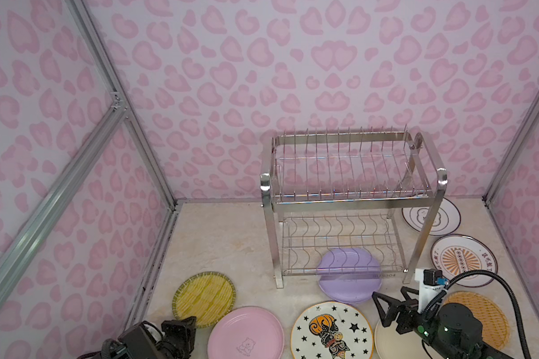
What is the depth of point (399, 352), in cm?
85.8
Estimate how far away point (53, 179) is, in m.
0.728
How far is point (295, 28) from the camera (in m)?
0.839
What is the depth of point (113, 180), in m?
0.941
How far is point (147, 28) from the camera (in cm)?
82.3
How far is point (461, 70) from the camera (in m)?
0.917
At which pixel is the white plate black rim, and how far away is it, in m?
(448, 218), 1.162 m
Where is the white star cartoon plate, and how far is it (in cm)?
(331, 341), 88.6 cm
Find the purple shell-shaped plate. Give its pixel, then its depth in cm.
(347, 274), 103.5 cm
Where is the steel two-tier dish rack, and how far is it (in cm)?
(339, 189), 124.3 cm
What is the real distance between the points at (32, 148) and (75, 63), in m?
0.260
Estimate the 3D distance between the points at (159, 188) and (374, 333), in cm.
87.4
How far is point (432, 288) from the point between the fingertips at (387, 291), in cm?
13.2
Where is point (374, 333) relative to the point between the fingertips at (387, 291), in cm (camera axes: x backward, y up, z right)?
-9.4, -13.0, -1.4
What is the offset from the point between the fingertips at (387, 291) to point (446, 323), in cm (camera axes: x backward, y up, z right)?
19.8, -1.9, 5.8
